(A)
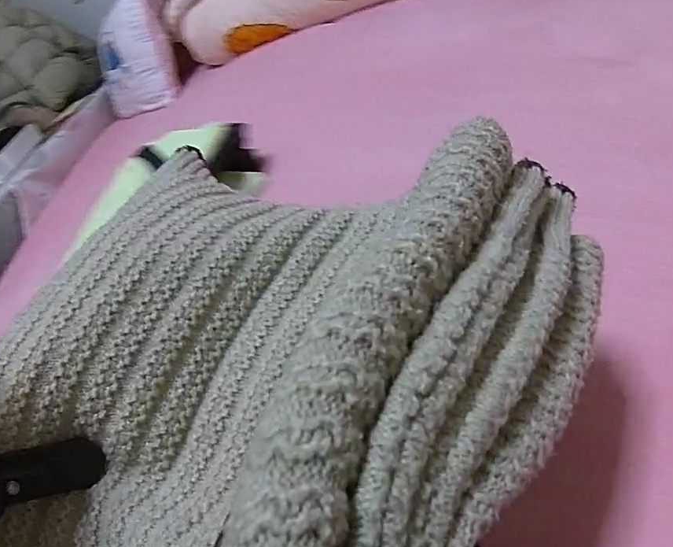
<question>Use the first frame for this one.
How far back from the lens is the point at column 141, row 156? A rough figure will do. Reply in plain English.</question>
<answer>0.63 m or so.</answer>
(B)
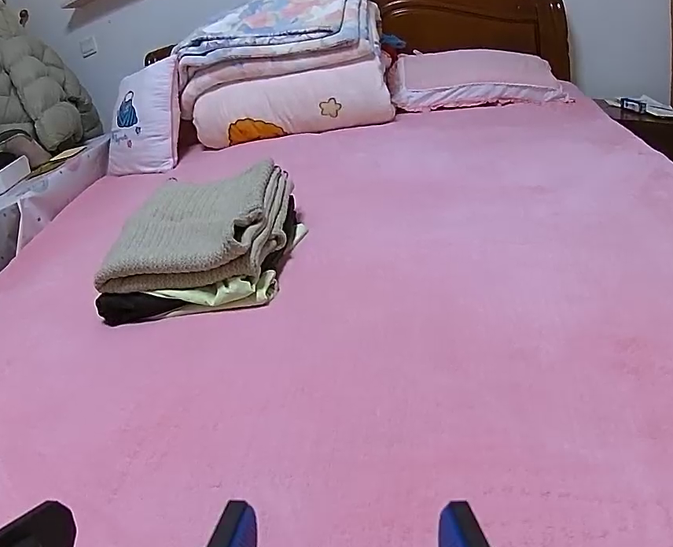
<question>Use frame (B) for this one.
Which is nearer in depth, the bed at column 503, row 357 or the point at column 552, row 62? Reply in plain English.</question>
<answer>The bed at column 503, row 357 is closer to the camera.</answer>
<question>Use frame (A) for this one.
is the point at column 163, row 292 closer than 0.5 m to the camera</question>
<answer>yes</answer>
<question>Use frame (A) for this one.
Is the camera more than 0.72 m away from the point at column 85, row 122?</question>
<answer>yes</answer>
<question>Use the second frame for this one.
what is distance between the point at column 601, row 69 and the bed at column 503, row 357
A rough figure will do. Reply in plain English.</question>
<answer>roughly 1.92 m</answer>
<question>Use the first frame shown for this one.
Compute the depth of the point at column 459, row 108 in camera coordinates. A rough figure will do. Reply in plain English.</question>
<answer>Somewhere near 0.51 m.</answer>
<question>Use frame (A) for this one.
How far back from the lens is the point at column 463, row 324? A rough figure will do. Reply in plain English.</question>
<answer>Somewhere near 0.11 m.</answer>
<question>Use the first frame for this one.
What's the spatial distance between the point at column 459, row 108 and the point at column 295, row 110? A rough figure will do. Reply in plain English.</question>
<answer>Best guess: 0.28 m.</answer>
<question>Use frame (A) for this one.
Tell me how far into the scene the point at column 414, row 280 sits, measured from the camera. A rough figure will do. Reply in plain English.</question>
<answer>Roughly 0.11 m from the viewpoint.</answer>
